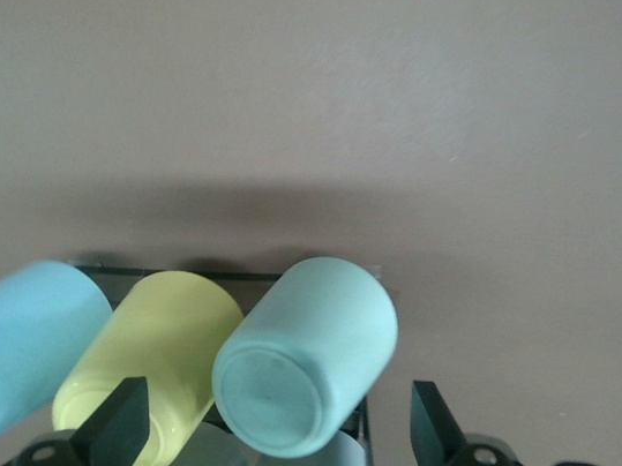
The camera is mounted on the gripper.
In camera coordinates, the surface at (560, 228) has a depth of 0.32 metres.
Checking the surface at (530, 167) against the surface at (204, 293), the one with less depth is the surface at (204, 293).
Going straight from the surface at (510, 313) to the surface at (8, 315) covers 0.32 metres.
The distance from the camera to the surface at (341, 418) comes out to 0.19 metres.
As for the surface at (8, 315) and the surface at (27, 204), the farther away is the surface at (27, 204).
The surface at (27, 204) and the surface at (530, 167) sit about 0.37 metres from each other.
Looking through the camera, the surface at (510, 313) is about 0.33 metres away.
